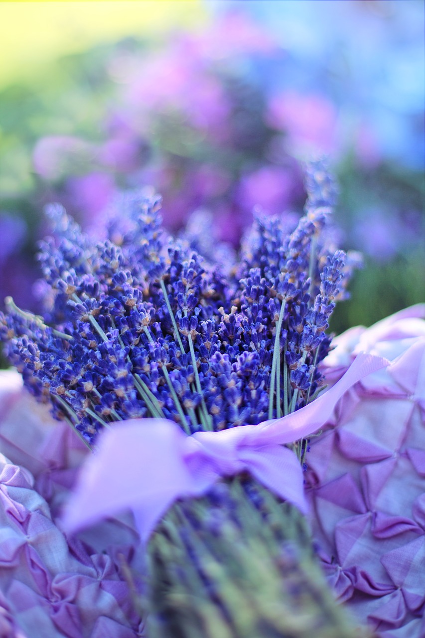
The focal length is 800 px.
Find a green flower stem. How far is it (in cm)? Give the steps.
Pixel: (275, 365)
Edges: (271, 417), (283, 300)
Apparent size = √((283 − 271)² + (417 − 300)²) = 118 px
True size ≈ 5.4 cm
Depth = focal length × true size ÷ apparent size = 800 × 5.4 ÷ 118 = 36.6 cm
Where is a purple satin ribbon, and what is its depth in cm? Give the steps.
Pixel: (198, 460)
Edges: (68, 504), (386, 364)
Apparent size = √((386 − 68)² + (504 − 364)²) = 347 px
True size ≈ 14.2 cm
Depth = focal length × true size ÷ apparent size = 800 × 14.2 ÷ 347 = 32.7 cm
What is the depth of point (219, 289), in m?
0.415
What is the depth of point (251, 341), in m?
0.379
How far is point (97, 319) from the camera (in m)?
0.392
